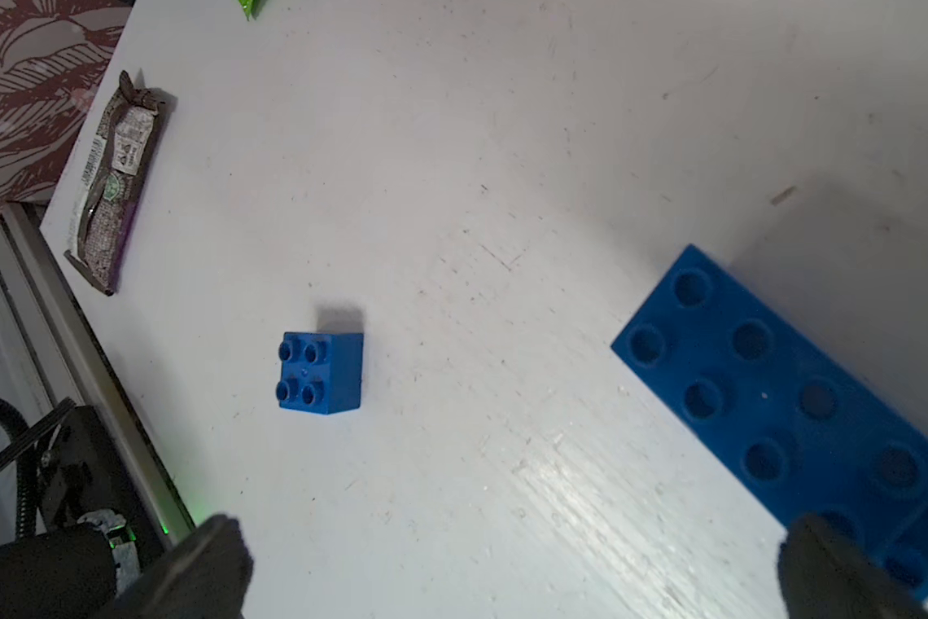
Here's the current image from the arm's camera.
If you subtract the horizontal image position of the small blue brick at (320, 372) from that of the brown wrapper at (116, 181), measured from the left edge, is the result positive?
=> No.
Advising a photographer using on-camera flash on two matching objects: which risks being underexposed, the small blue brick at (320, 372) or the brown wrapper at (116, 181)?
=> The brown wrapper.
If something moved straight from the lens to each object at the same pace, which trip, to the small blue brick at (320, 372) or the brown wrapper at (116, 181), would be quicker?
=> The small blue brick.
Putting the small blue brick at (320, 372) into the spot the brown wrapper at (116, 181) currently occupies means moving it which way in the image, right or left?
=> Left.
